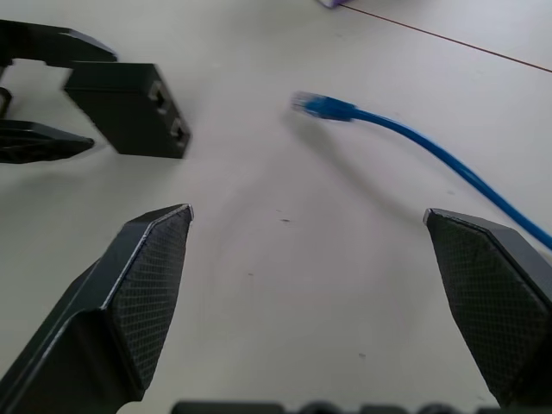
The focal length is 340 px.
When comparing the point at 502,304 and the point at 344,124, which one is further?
the point at 344,124

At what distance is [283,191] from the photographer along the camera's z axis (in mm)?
184

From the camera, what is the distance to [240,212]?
180 millimetres

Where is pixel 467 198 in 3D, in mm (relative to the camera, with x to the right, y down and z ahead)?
(94, -4, 163)

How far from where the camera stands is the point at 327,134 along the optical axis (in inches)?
7.86

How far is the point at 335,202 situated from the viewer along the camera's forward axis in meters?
0.175

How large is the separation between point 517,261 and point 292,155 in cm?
14.1

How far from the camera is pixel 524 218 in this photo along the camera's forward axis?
150 mm

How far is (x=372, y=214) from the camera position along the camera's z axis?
0.168 metres

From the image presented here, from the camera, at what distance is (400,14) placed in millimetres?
252

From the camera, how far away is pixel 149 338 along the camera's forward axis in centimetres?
7.0

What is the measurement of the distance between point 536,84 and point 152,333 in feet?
0.797

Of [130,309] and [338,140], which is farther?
[338,140]

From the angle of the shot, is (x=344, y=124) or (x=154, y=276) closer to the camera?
(x=154, y=276)

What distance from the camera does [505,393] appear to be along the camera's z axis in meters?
0.065

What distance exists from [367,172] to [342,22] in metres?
0.144

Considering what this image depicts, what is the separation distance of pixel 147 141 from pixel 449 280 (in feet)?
0.561

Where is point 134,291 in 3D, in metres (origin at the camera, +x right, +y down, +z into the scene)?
(-0.026, 0.016, 0.065)

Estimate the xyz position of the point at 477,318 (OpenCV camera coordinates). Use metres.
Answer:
(0.046, 0.025, 0.075)

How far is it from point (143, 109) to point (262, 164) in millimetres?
69
